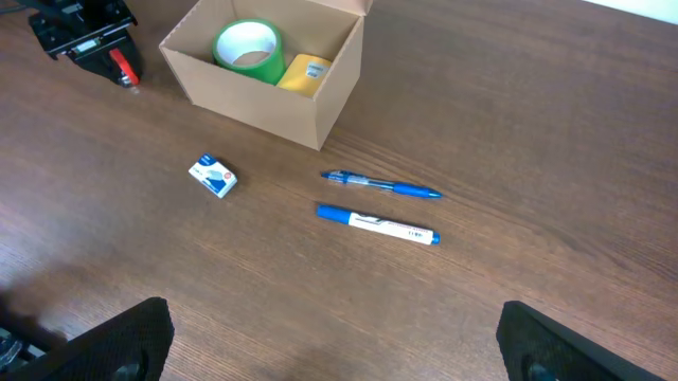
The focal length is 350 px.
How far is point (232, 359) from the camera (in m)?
0.342
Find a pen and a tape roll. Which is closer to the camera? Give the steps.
Pen: at (417, 234), depth: about 37.9 cm
Tape roll: at (248, 36), depth: about 47.3 cm
Comparison: 37.9 < 47.3
Answer: pen
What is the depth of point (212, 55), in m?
0.455
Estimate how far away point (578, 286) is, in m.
0.366
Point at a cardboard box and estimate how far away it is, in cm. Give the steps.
Pixel: (321, 24)
Edges: (175, 74), (359, 74)
Apparent size = 359 - 175 = 184 px
Real size: about 23.0 cm
Distance from the camera = focal length * real size / apparent size = 350 * 23.0 / 184 = 43.8 cm
